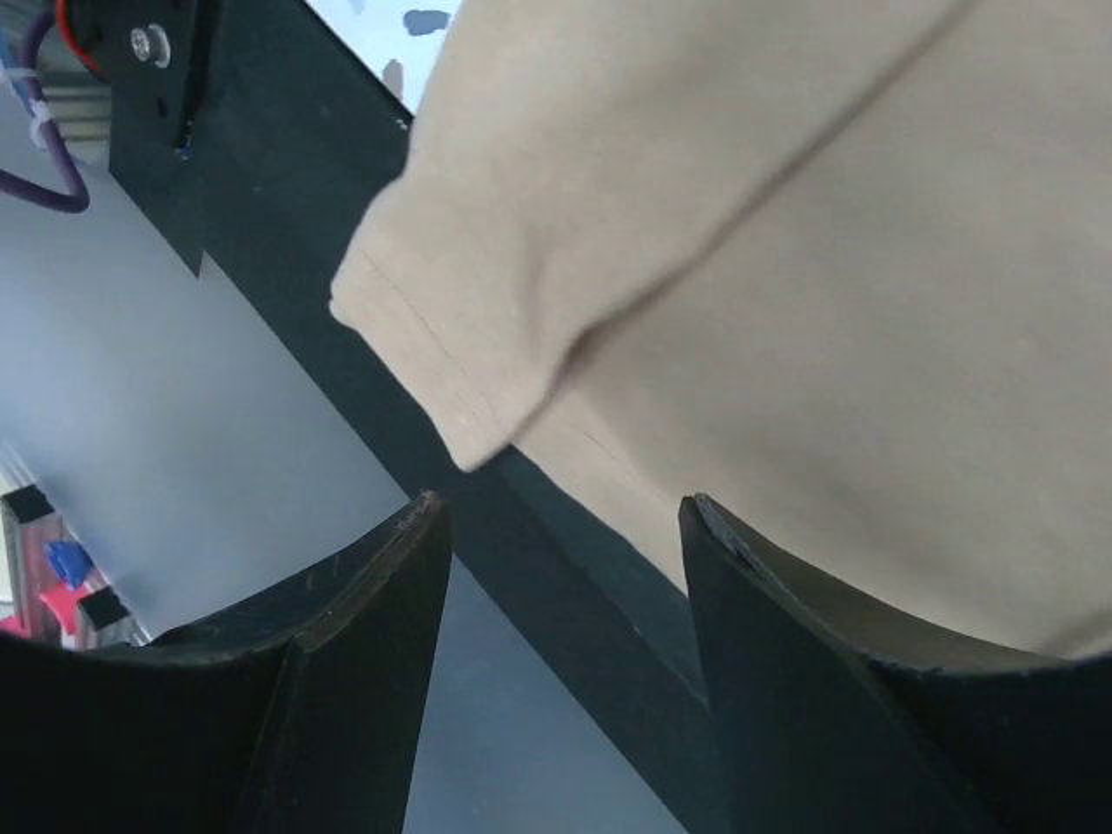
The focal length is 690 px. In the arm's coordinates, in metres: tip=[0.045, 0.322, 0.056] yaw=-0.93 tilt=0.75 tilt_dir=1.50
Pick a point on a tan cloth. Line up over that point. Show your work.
Tan cloth: pixel (770, 256)
Where the gripper would land: (655, 444)
Gap right in the image ~ 0.023 m
Gap up in the image ~ 0.050 m
Image right, in the arm's axes = (cos(yaw), sin(yaw)) = (cos(-0.93), sin(-0.93)) = (0.598, -0.802)
Image up, in the arm's axes = (-sin(yaw), cos(yaw)) = (0.802, 0.598)
Move = gap right * image right + gap up * image up = 0.023 * (0.598, -0.802) + 0.050 * (0.802, 0.598) = (0.054, 0.011) m
Goal = tip + move = (0.045, 0.322) + (0.054, 0.011) = (0.099, 0.333) m
Distance to move = sqrt(0.054**2 + 0.011**2) = 0.055 m
Lined up before moving (within 0.02 m)? 0.055 >= 0.02, so no
